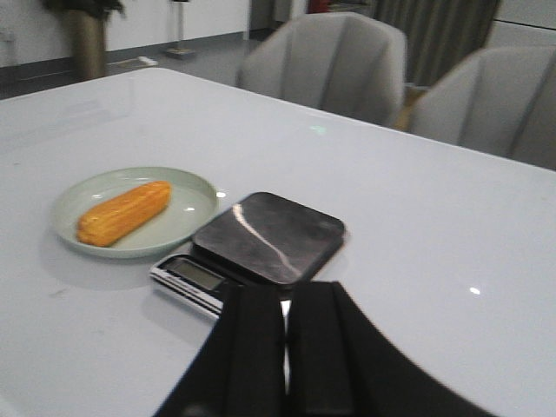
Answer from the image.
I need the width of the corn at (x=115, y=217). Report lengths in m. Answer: Around 0.043m, I'd say.
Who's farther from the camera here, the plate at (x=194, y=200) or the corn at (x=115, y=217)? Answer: The farther one is the plate.
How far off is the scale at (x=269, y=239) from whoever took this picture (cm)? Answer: 46.9cm, roughly.
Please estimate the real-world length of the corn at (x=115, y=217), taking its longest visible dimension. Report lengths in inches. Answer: Probably 5.2in.
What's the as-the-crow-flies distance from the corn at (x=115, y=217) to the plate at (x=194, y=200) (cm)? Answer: Approximately 12.4cm.
